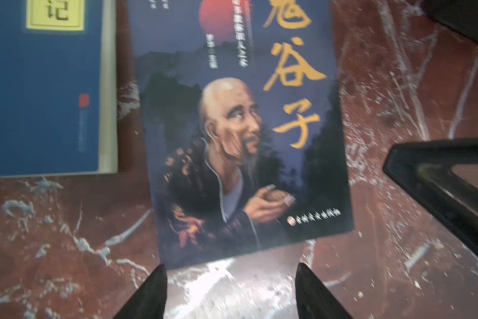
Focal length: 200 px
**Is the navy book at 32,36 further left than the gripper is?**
yes

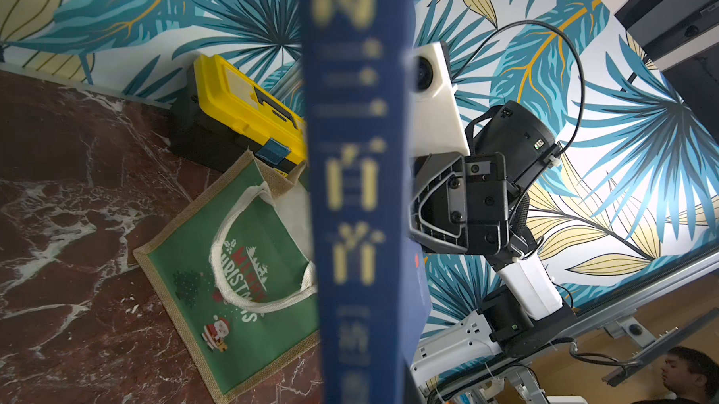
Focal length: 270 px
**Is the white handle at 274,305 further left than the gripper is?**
yes

